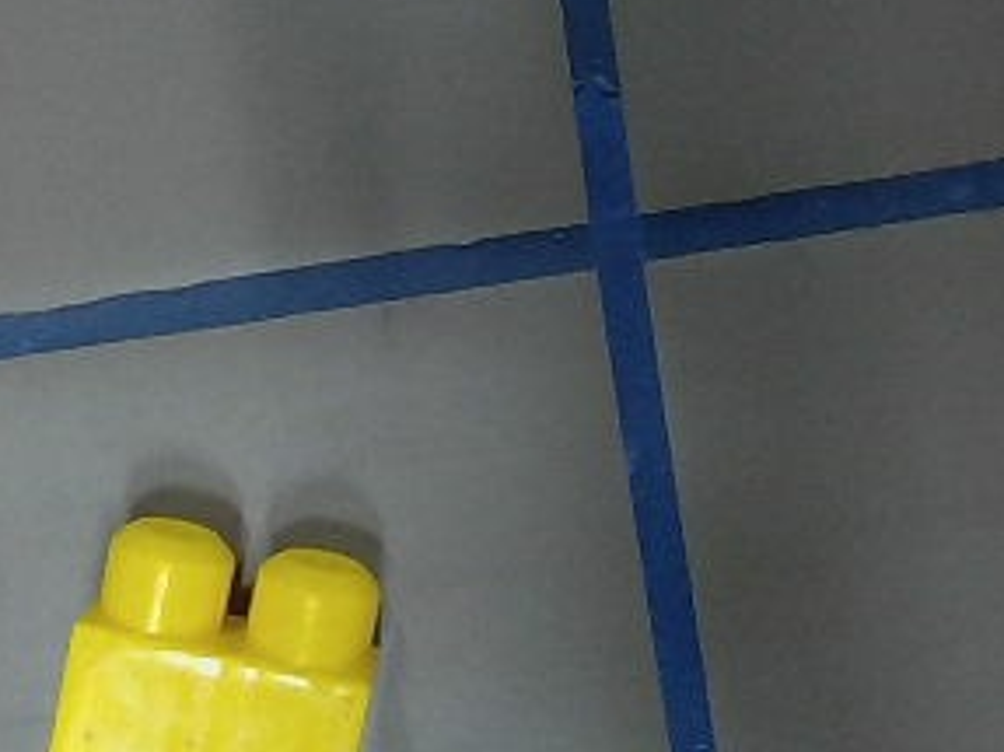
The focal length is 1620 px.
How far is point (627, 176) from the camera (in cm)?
33.9
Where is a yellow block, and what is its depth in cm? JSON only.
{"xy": [215, 718], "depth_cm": 33.1}
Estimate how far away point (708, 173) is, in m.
0.338
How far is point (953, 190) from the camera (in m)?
0.337
